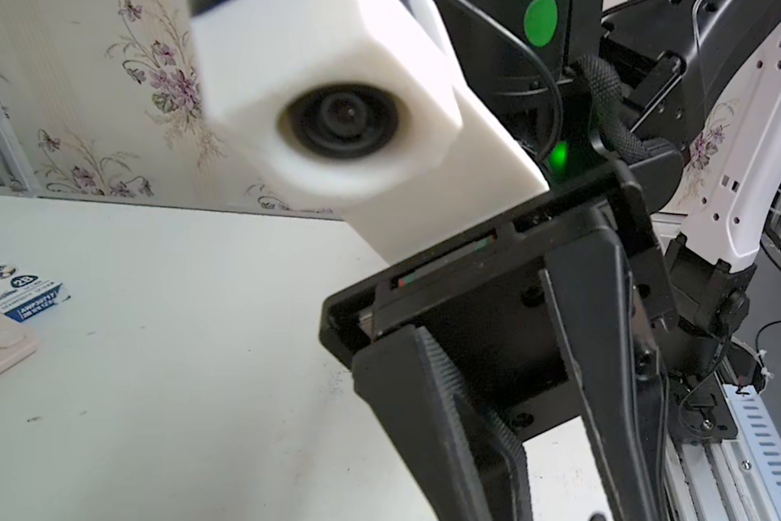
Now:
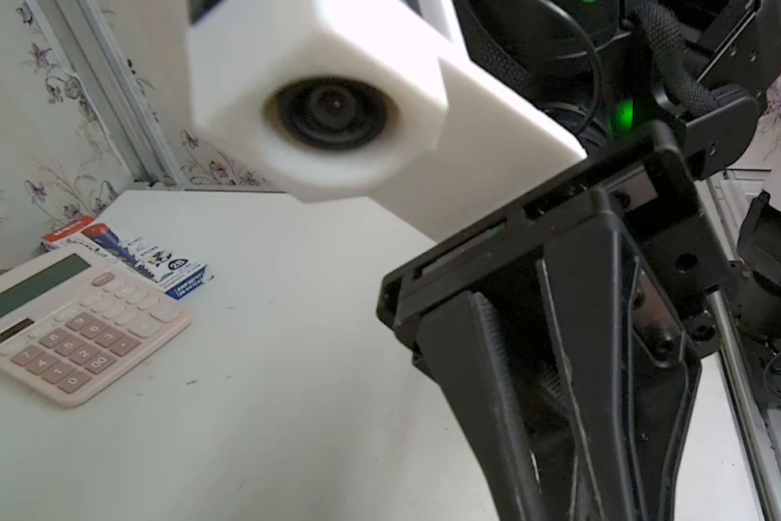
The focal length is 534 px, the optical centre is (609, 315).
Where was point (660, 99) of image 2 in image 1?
[595, 144]
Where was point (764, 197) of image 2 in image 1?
[681, 239]
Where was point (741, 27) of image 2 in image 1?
[669, 87]
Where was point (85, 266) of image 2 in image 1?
out of view
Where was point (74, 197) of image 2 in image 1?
out of view
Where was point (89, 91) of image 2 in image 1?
out of view
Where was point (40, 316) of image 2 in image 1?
out of view
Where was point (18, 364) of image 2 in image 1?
out of view
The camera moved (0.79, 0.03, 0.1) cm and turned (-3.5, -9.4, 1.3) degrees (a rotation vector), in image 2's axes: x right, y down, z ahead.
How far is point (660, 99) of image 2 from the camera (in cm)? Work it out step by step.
Same point in image 1: (595, 144)
Lens distortion: small, but non-square pixels can throw off triangulation
Depth by eye ≈ 22.3 cm
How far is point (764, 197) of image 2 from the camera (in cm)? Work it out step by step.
Same point in image 1: (681, 239)
Lens distortion: small
With the camera's turn undone = (681, 239) rotated by (3.5, 9.4, -1.3) degrees = (772, 199)
Parallax in x = 772 - 764 = 8 px, too small to triangulate
Depth by eye ≈ 47.0 cm
